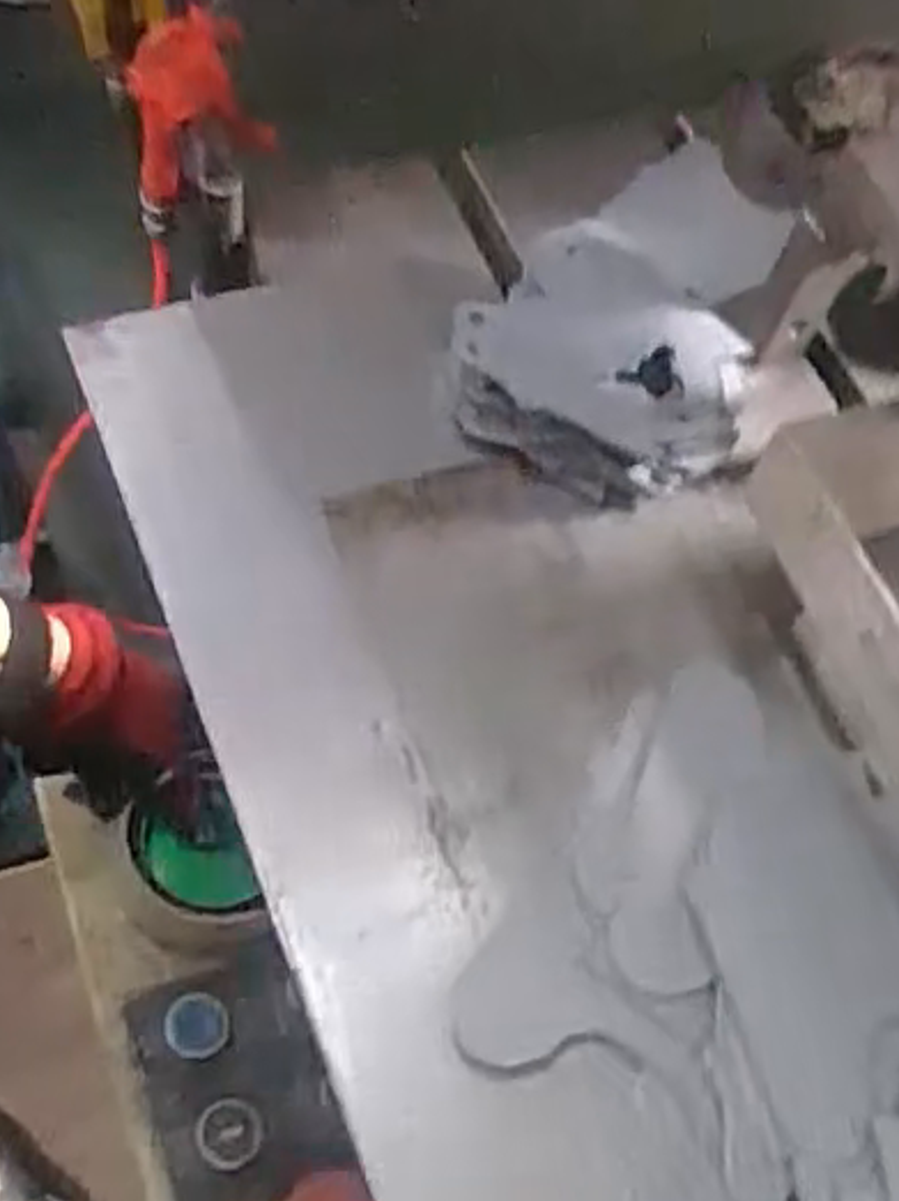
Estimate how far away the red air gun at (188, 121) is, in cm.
76.3
